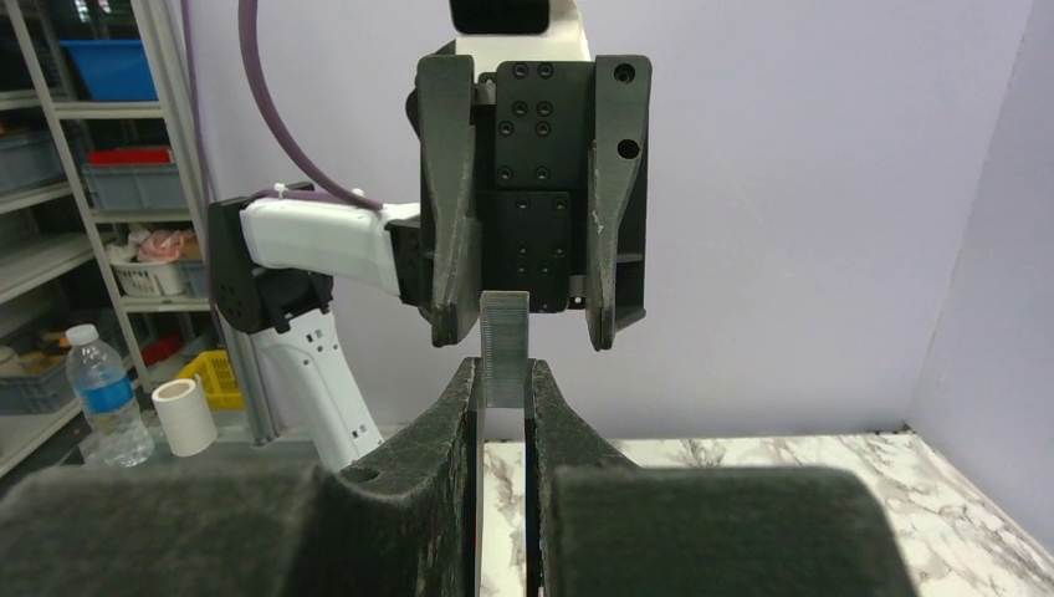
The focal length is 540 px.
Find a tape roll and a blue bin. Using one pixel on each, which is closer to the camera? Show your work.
Tape roll: pixel (183, 417), depth: about 77.6 cm
Blue bin: pixel (112, 69), depth: about 175.6 cm
Comparison: 77.6 < 175.6
Closer: tape roll
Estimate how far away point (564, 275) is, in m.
0.22
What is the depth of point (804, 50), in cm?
65.8
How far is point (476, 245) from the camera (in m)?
0.20
